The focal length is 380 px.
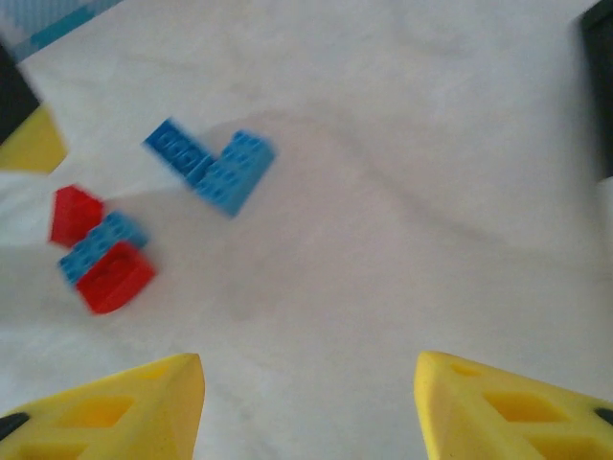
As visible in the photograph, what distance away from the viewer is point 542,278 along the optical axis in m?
0.220

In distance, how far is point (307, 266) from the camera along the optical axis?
0.856 feet

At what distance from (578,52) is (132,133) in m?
0.374

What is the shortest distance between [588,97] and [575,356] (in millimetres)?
157

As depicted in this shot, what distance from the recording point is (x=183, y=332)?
0.874ft

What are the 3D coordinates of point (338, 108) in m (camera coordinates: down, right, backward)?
(-0.100, 0.030, -0.305)

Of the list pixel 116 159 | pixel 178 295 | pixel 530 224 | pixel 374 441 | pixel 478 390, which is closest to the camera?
pixel 478 390

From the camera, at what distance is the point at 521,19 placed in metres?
0.292

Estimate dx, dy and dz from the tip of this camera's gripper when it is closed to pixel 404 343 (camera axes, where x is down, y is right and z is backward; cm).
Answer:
(3.3, 6.0, -13.3)

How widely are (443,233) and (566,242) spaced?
0.229 ft

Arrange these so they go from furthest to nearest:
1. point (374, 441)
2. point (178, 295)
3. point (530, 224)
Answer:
1. point (178, 295)
2. point (530, 224)
3. point (374, 441)

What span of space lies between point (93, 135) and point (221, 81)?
141 mm

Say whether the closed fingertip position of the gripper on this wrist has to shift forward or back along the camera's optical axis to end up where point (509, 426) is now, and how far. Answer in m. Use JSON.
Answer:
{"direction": "back", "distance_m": 0.035}

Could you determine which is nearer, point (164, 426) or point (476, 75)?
point (164, 426)

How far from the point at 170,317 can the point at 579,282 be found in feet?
0.867

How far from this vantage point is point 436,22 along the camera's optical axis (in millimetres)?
314

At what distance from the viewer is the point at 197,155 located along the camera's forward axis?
29.9 centimetres

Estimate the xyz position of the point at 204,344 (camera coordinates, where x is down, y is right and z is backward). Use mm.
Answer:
(78, -67, -259)

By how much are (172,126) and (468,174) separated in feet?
0.775

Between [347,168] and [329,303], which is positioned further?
[347,168]

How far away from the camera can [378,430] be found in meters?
0.212

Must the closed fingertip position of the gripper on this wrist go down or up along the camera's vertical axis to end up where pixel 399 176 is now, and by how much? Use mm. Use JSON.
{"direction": "up", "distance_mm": 74}

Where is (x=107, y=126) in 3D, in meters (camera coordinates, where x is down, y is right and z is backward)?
(-0.103, -0.193, -0.370)

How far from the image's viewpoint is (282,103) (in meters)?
0.323

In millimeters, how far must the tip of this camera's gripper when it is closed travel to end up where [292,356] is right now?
155

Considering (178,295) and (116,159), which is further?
(116,159)

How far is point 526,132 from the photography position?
256 millimetres
